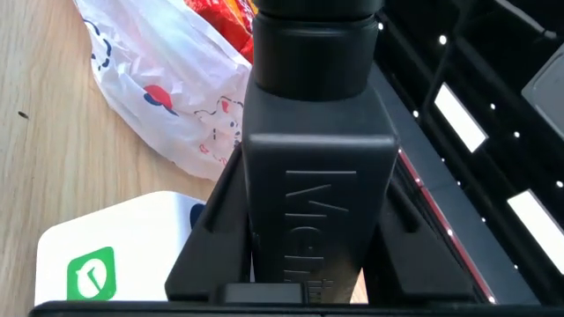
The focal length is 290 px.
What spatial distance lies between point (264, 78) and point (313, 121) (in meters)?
0.017

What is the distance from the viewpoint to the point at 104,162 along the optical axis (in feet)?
0.573

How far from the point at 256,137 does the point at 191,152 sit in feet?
0.645

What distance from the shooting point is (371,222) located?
7.5cm

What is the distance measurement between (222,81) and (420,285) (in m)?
0.193

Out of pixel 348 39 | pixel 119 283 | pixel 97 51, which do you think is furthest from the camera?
pixel 97 51

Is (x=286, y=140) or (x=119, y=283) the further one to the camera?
(x=119, y=283)

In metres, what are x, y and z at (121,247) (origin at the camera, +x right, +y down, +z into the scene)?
(-0.057, 0.031, 0.101)

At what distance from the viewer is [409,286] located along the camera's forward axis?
6.5 centimetres

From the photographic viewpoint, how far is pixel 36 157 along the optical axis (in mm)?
133

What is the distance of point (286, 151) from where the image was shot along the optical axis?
61mm

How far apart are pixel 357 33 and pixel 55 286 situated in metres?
0.127

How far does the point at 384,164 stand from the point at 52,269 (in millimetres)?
121

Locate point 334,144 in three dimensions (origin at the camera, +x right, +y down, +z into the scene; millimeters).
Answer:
(11, -3, 61)

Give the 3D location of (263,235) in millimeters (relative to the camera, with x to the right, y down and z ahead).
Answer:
(-5, 20, 78)

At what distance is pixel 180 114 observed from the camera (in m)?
0.215

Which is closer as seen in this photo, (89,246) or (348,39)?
(348,39)

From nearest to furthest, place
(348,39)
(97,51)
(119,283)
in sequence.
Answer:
(348,39) < (119,283) < (97,51)

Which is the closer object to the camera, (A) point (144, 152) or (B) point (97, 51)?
(B) point (97, 51)

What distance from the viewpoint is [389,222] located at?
0.082m

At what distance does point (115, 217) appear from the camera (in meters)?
0.105

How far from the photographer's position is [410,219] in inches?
3.30

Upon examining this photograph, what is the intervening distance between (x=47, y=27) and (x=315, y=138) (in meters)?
0.205
